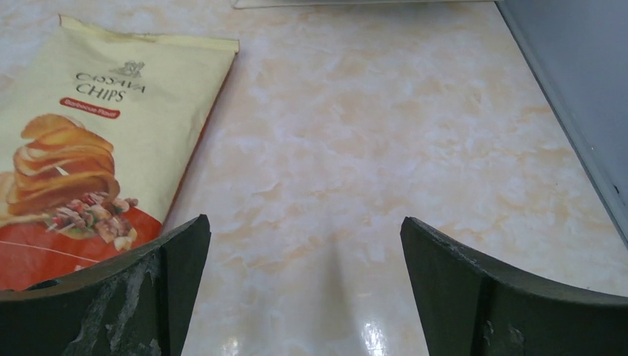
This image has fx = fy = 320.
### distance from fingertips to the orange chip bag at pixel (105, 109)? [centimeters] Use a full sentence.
The gap from the gripper tips to the orange chip bag is around 23.0 centimeters.

